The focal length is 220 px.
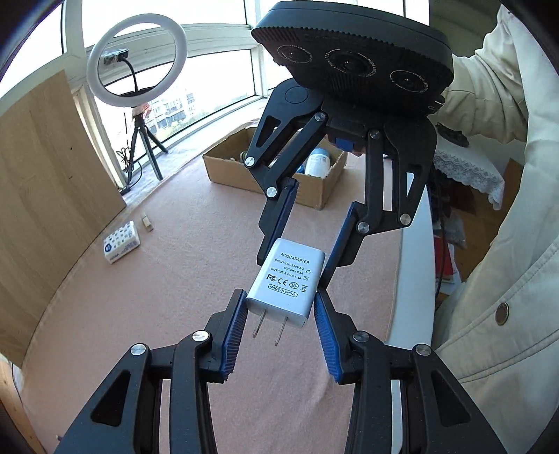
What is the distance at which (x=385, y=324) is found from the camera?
21.4cm

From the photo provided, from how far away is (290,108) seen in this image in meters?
0.124

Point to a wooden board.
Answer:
(45, 182)

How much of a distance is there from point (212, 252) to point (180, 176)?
278mm

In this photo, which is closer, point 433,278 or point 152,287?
point 433,278

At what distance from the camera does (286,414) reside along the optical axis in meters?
0.160

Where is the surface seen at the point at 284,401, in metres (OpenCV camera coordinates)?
(0.004, 0.162, 0.169)

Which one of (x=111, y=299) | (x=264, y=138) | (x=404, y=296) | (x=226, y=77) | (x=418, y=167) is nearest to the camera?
(x=418, y=167)

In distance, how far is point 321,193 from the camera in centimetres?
33.3

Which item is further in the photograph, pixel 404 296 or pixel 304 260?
pixel 404 296

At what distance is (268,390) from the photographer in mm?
178

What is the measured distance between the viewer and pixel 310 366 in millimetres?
192

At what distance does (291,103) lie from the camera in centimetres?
12.3

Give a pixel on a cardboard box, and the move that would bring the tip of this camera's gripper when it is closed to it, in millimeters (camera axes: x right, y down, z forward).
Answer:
(314, 188), offset (54, -113, 203)

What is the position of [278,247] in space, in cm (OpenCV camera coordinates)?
(-0.1, 0.6, 12.4)

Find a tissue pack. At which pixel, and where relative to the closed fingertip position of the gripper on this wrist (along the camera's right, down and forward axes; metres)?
[122, 246], offset (-0.271, -0.020, 0.166)

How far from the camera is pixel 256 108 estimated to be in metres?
0.821

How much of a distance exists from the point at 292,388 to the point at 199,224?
282mm

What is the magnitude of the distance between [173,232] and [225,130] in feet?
1.583

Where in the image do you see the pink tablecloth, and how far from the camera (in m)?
(157,314), 0.240 m

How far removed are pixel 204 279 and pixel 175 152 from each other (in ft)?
1.655

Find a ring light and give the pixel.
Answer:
(136,66)
